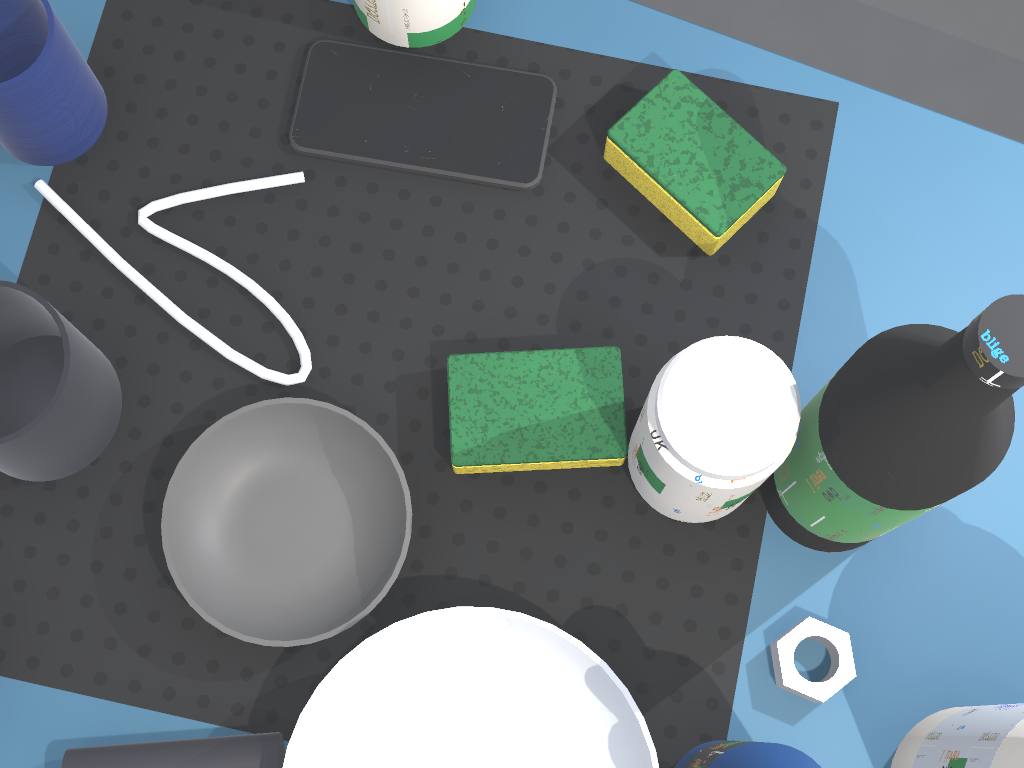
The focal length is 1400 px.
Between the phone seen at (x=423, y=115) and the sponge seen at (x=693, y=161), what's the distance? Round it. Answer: 16 centimetres
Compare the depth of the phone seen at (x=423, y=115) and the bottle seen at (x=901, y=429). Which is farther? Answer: the phone
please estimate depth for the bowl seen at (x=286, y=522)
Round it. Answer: 77 centimetres
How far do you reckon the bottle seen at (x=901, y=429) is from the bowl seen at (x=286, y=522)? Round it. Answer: 35 centimetres
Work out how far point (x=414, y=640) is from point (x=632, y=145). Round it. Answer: 30 centimetres
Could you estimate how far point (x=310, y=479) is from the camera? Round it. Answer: 77 centimetres
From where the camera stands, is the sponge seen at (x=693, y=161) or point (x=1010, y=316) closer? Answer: point (x=1010, y=316)
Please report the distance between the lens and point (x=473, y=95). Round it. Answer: 82 centimetres
